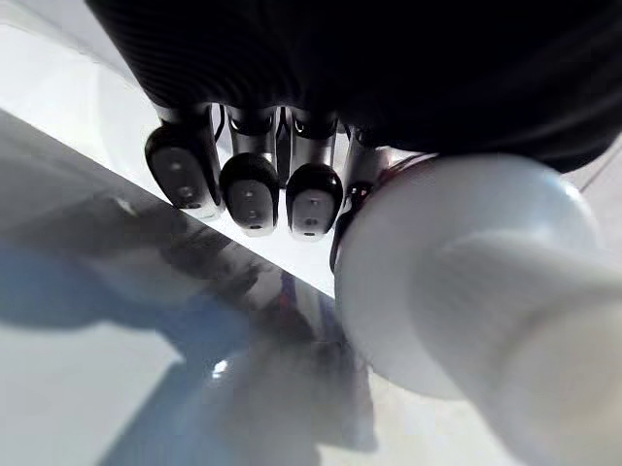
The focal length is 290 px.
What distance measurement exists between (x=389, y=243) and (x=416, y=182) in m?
0.017

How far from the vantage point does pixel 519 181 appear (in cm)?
6.6

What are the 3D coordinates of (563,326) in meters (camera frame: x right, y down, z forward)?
(0.046, 0.016, 0.055)

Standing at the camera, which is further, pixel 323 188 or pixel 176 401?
pixel 176 401

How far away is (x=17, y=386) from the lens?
0.112 metres

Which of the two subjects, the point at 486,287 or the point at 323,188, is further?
the point at 323,188

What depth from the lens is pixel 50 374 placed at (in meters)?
0.121

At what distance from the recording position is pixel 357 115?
0.221 ft

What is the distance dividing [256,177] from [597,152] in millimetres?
91

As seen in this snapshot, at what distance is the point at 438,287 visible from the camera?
72mm

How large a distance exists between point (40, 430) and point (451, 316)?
0.150 m

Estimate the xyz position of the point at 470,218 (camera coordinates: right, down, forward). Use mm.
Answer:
(36, -6, 70)

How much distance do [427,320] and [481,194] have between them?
3.4 cm

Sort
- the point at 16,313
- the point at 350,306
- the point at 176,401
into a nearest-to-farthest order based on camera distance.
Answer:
the point at 350,306
the point at 16,313
the point at 176,401

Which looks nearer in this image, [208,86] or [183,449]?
[208,86]

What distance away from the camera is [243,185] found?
0.332 ft

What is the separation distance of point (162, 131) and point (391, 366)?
0.329 ft

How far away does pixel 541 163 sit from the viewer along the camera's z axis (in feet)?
0.218

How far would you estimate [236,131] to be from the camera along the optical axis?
0.110 meters

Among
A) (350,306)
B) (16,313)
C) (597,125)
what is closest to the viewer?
(597,125)

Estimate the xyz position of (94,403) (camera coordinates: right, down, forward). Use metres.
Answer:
(-0.095, 0.068, 0.123)

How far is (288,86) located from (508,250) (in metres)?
0.065

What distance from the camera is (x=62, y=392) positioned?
11.9 cm
